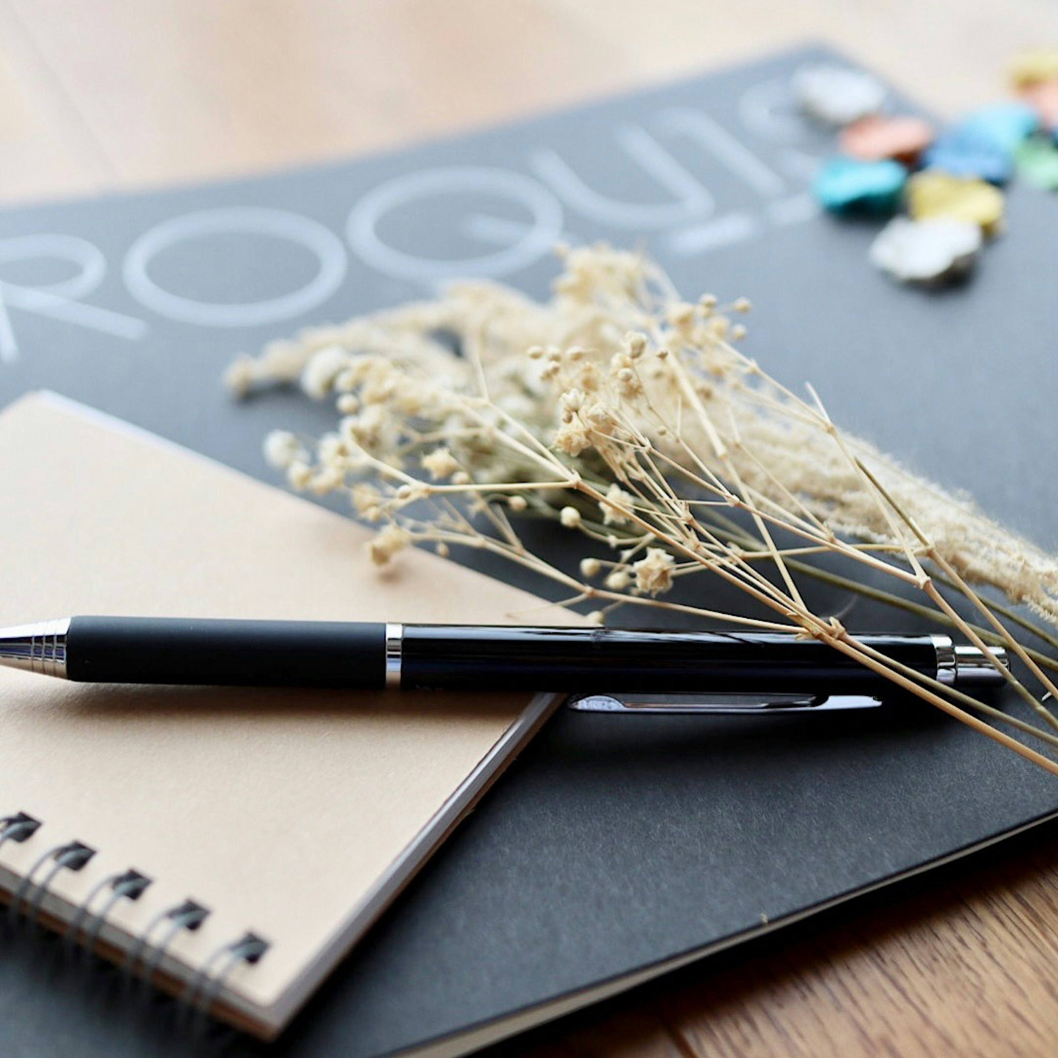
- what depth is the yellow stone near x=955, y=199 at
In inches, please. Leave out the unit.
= 14
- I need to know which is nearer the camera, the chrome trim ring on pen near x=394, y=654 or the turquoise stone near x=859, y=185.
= chrome trim ring on pen
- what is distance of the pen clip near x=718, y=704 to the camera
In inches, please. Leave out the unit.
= 10
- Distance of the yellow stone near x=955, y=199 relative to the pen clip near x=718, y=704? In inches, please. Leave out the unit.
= 6
